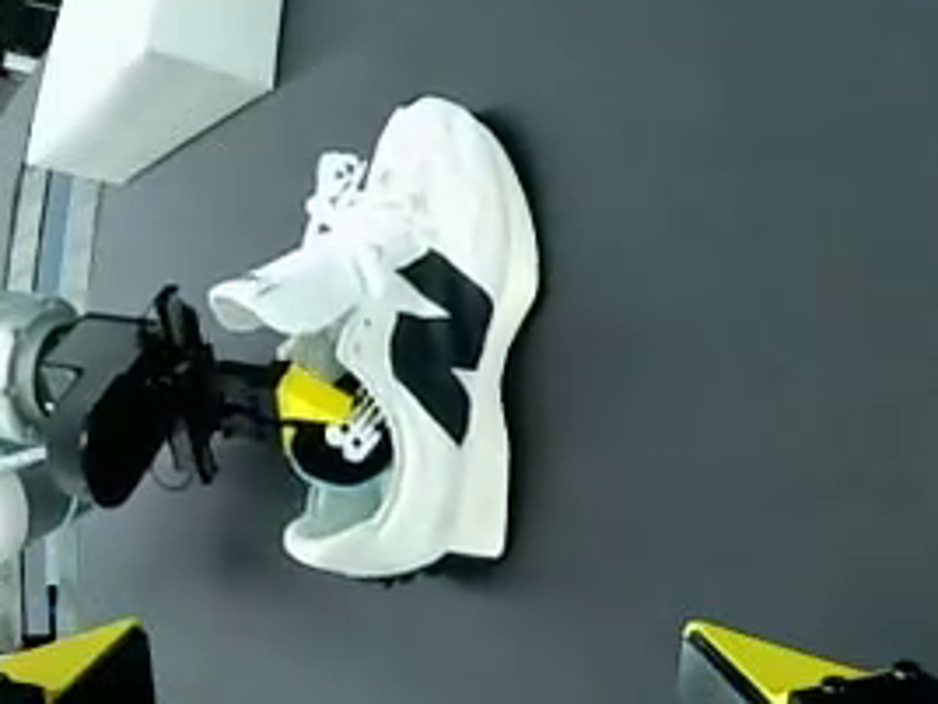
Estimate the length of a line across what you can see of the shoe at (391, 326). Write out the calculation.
Physical size ≈ 24.7 cm
Endpoints: (338, 156), (462, 554)
Size in pixels = sqrt((462 - 338)^2 + (554 - 156)^2) = 417 px
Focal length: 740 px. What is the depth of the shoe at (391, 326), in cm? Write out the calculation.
Distance = focal length * physical size / size in pixels = 740 * 24.7 / 417 = 43.8 cm
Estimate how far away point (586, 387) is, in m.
0.396
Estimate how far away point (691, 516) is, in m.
0.345
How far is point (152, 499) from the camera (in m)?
0.778
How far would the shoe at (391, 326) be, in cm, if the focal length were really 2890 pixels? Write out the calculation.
Distance = focal length * physical size / size in pixels = 2890 * 24.7 / 417 = 171.2 cm
